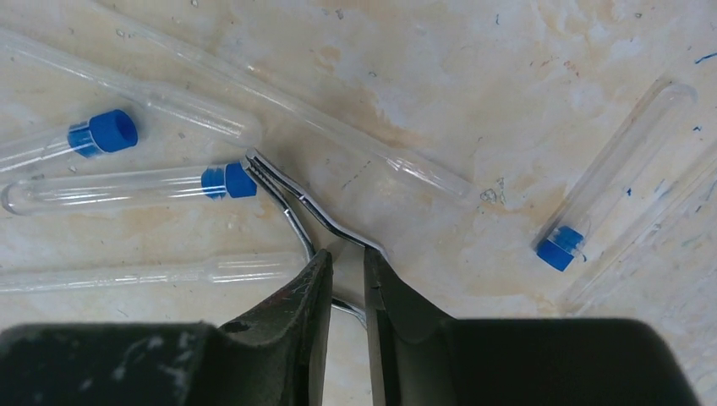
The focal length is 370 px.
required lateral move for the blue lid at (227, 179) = left
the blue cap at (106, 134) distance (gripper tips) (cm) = 9.4
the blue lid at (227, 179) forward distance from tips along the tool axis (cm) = 1.1
